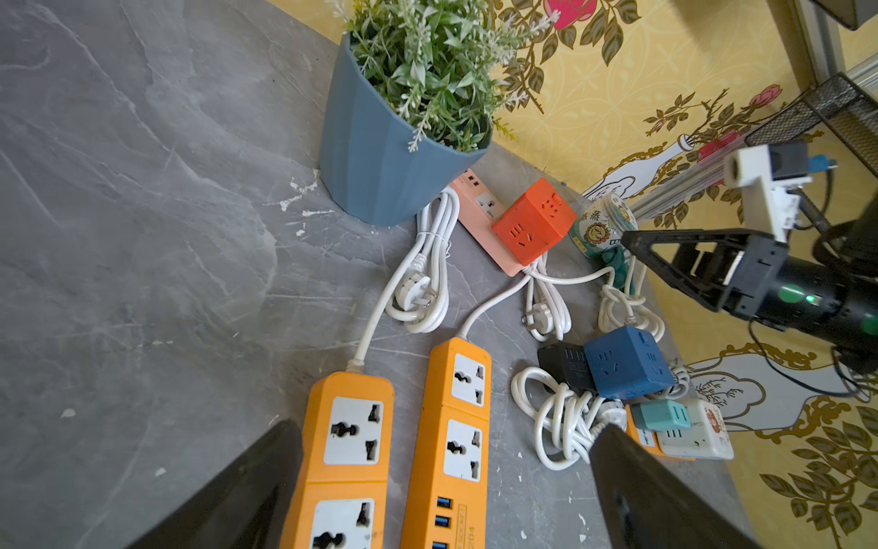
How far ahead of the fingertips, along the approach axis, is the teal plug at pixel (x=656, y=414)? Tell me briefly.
0.182 meters.
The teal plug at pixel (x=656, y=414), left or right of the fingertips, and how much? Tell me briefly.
About 0.250 meters right, I think.
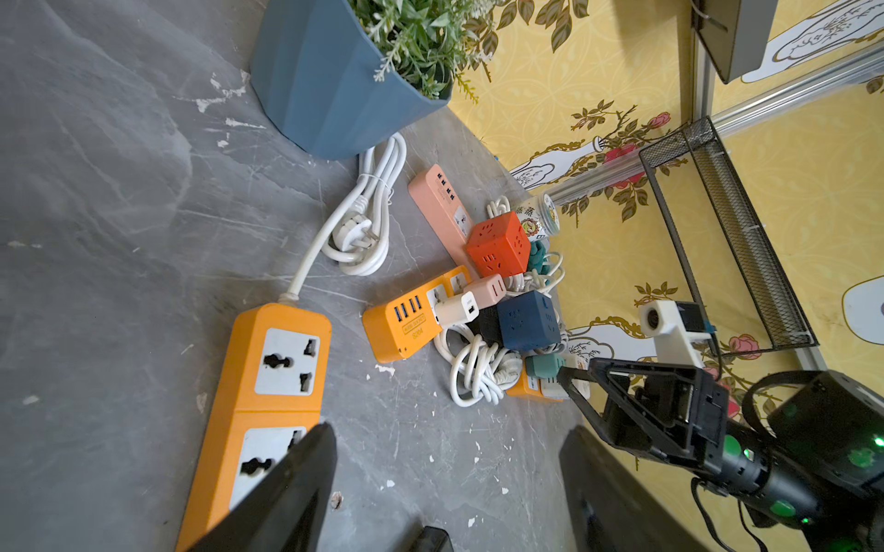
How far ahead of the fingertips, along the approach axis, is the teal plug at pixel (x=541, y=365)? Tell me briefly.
0.272 meters.
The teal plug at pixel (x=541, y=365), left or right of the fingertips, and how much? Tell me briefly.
About 0.139 meters right, I think.
